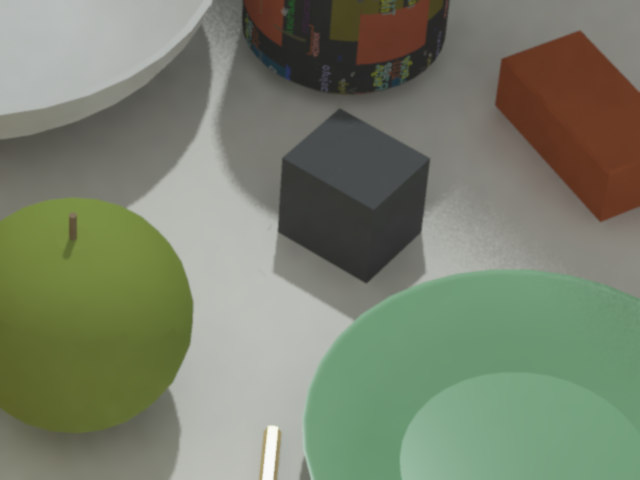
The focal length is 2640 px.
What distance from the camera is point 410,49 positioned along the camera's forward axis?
3.211ft

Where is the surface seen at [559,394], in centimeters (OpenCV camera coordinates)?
(8.1, 5.2, 88.8)

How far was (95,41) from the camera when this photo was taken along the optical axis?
0.998m

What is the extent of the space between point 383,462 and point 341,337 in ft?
0.153

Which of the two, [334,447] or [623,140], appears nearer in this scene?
[334,447]

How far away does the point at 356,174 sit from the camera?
910 mm

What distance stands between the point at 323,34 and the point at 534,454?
0.188 metres

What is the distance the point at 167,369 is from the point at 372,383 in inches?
2.90

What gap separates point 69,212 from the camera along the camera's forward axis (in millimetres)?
842

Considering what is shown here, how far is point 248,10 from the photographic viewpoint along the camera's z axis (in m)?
0.989

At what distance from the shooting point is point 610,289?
0.901 m

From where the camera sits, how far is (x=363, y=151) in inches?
36.14

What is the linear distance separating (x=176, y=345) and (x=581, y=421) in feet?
0.462

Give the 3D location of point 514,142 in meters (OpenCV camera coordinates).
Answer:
(0.072, -0.036, 0.979)

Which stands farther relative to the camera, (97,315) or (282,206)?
(282,206)

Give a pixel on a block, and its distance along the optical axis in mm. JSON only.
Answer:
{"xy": [577, 119], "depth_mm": 952}

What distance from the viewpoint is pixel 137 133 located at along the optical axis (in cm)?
97.1
